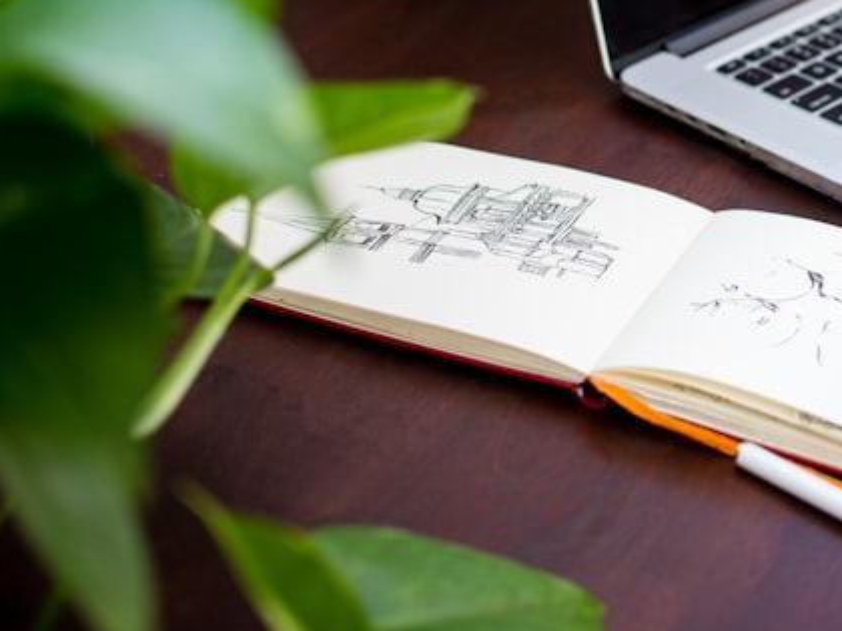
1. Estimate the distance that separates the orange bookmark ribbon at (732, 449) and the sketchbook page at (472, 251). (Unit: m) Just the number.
0.135
